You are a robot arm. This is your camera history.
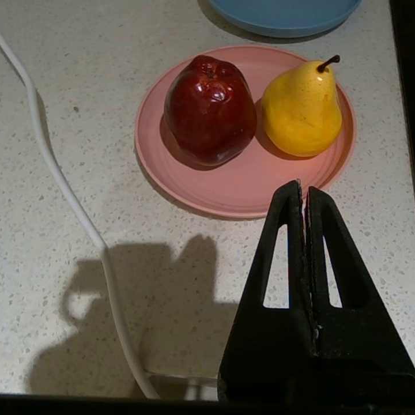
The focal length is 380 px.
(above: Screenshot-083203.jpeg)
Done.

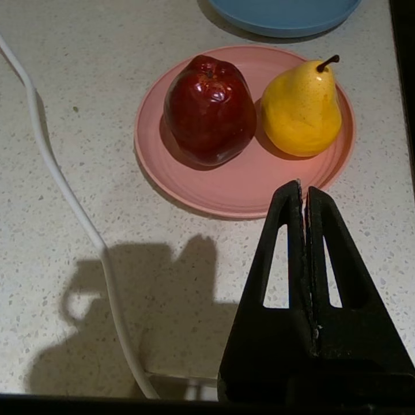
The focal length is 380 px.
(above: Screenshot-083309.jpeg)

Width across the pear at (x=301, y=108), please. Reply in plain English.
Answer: 6.6 cm wide.
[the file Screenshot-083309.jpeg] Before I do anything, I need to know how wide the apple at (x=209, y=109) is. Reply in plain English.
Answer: About 7.0 cm across.
